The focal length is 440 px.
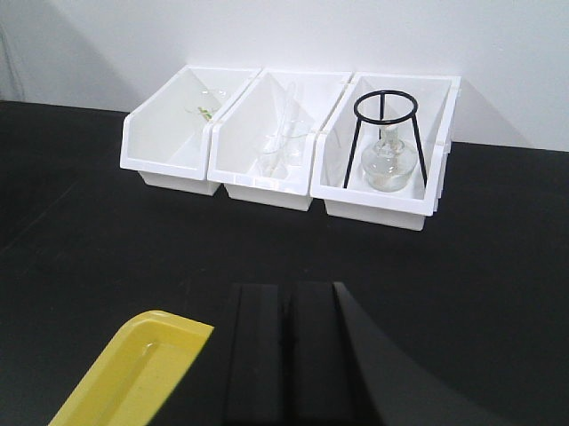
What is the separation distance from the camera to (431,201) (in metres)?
0.52

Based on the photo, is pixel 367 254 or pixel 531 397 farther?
pixel 367 254

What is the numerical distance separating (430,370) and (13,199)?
72.6cm

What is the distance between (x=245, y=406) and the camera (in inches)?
2.81

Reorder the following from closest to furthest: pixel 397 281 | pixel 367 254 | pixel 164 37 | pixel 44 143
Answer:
pixel 397 281, pixel 367 254, pixel 164 37, pixel 44 143

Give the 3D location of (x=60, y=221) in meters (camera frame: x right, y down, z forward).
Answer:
(-0.359, 0.036, 0.711)

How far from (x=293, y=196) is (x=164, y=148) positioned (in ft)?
0.91

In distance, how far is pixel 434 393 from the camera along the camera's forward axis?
2.81 inches

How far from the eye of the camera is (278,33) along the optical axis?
2.326 ft

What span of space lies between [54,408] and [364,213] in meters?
0.43

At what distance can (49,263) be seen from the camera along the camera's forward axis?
642 mm

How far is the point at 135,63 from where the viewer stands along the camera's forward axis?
0.86 meters

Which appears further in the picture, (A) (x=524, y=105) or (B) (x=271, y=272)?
(A) (x=524, y=105)

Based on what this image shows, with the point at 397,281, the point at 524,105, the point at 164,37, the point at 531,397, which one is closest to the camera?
the point at 531,397

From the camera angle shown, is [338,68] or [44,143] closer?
[338,68]

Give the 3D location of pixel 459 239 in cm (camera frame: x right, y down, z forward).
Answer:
(22.4, 5.2, 56.5)

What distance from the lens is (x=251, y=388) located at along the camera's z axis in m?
0.08

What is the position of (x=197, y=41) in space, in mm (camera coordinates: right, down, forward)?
(-151, -279, 777)

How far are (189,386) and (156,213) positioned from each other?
2.106 ft

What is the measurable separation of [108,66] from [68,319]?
54.9 cm

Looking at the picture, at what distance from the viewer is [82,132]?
92.8 centimetres

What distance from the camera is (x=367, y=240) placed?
58.4 centimetres
